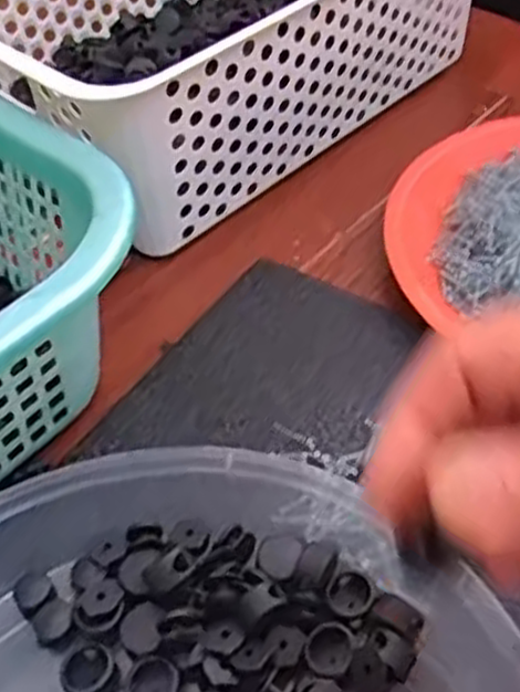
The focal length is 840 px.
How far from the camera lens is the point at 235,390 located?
0.372m

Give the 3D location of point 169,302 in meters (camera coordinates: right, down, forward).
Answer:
(-0.044, -0.022, 0.425)

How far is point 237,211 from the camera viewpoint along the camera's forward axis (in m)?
0.443

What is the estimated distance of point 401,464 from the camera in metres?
0.211

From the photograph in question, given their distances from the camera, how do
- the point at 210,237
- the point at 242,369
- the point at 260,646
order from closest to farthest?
1. the point at 260,646
2. the point at 242,369
3. the point at 210,237

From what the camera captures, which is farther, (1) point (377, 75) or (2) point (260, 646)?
(1) point (377, 75)

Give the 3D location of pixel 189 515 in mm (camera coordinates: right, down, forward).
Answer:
(-25, 61, 322)

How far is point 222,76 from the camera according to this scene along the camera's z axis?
37.7cm

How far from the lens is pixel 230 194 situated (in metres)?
0.436

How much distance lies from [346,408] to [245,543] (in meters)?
0.075

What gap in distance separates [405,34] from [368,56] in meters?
0.034

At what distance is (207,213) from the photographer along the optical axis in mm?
434

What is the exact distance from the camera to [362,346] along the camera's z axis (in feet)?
1.236

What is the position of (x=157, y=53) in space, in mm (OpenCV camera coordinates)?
(-55, -157, 442)

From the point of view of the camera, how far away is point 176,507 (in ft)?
1.062

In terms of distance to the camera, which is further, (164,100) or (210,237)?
(210,237)

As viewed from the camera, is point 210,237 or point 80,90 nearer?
point 80,90

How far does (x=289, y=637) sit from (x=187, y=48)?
29.4 cm

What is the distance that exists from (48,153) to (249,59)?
106 millimetres

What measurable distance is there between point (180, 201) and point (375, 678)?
232mm

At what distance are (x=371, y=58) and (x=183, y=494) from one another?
0.264m

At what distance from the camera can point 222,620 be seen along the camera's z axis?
11.55 inches

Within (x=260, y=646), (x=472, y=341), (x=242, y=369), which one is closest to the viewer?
(x=472, y=341)
